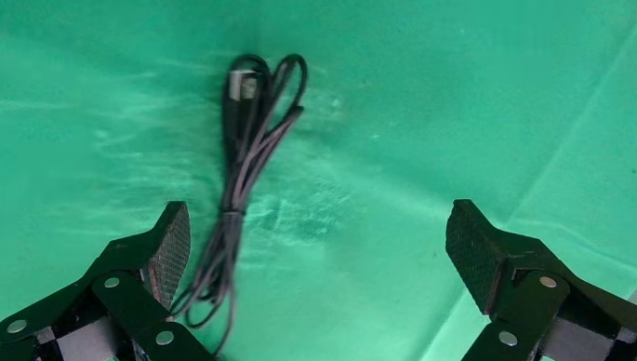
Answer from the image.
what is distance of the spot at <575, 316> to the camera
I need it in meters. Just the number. 0.100
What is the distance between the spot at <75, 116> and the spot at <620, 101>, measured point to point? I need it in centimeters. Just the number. 31.8
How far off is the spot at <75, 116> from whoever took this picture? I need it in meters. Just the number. 0.182
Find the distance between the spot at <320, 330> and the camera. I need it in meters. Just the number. 0.262
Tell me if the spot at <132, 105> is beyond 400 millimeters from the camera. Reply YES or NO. NO.
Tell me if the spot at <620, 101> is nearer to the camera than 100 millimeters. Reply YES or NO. NO.
